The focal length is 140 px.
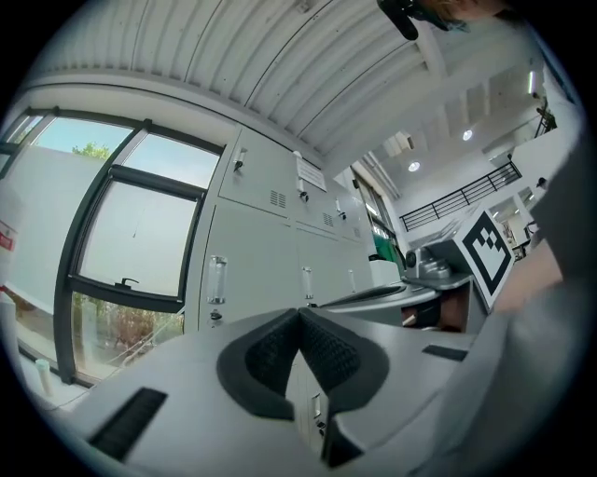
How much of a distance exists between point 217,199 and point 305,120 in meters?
1.611

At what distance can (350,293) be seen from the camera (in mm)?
592

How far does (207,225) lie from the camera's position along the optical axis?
0.325 m

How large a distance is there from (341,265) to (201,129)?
170.2cm

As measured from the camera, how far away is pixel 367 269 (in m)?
0.771

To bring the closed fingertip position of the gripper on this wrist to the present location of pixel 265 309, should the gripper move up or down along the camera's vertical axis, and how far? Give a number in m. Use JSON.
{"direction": "down", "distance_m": 0.142}

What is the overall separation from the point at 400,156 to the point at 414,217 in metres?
2.713

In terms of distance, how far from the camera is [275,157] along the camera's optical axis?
1.967 ft

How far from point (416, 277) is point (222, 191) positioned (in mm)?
468

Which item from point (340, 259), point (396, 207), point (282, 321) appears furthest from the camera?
point (396, 207)

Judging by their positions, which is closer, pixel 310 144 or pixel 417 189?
pixel 310 144

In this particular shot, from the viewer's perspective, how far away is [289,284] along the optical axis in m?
0.418

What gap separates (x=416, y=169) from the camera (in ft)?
14.349

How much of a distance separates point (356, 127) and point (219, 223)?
6.343 feet

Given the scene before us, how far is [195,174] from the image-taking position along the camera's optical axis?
104.1 centimetres

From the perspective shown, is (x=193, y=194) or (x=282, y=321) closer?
(x=282, y=321)

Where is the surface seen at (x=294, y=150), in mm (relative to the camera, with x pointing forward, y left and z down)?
(1531, 23, -1023)

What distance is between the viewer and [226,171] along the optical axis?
412mm

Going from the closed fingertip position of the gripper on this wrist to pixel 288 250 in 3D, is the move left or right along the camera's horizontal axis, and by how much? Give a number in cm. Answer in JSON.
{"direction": "left", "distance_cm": 3.3}

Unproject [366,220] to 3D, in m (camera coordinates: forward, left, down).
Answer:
(1.265, -0.670, -0.150)

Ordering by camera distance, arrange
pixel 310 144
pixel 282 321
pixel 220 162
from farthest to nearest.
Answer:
pixel 310 144 > pixel 220 162 > pixel 282 321

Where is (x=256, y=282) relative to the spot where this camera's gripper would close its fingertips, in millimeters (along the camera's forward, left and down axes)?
(244, 114, 71)

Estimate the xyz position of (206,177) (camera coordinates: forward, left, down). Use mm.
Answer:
(1103, 815, -534)

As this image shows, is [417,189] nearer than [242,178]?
No

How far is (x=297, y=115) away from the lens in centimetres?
129.9

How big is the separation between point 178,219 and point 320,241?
99.0cm

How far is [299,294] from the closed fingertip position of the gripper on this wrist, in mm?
345
